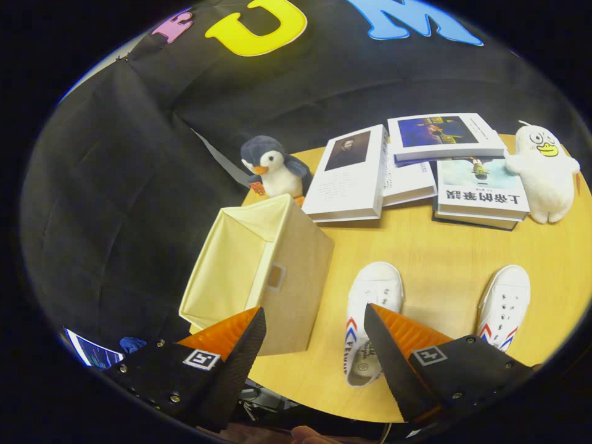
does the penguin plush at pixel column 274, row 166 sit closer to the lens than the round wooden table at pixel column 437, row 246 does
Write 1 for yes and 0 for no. 0
